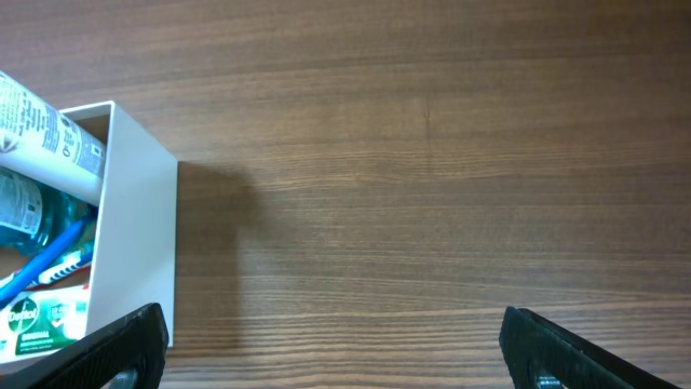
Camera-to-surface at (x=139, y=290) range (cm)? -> 26.6
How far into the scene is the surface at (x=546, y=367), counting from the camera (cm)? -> 7.6
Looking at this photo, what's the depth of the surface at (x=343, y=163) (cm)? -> 35.3
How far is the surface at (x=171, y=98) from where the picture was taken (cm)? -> 40.6
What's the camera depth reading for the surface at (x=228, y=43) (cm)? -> 43.3
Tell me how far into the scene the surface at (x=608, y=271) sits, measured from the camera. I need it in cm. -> 29.3
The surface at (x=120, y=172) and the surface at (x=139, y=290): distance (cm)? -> 9.1
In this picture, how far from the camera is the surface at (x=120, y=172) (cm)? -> 26.7
